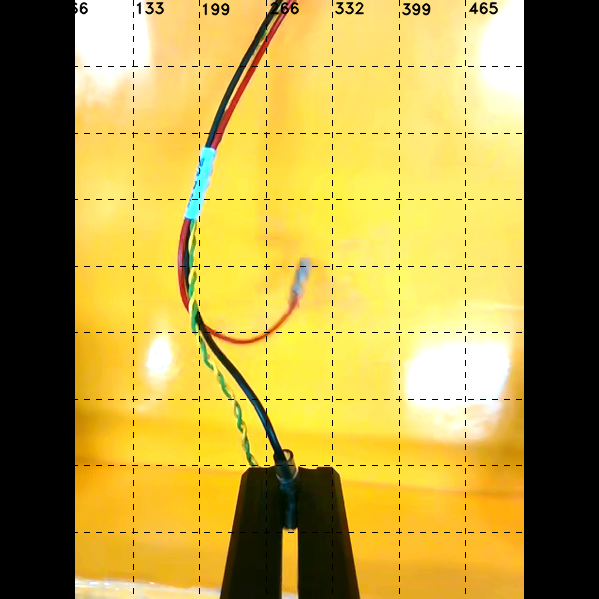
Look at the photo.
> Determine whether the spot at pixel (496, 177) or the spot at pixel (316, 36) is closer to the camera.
The spot at pixel (316, 36) is in front.
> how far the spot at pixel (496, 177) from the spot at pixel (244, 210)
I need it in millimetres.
That's roughly 106 mm.
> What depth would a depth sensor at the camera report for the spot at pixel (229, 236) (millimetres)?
It's roughly 164 mm from the lens.
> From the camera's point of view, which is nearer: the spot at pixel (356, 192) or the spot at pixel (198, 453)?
That would be the spot at pixel (356, 192).
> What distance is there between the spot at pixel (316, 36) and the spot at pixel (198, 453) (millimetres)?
approx 221 mm
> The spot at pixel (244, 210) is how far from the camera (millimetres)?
Around 159 mm.
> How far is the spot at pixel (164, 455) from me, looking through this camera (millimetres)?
227 mm from the camera.
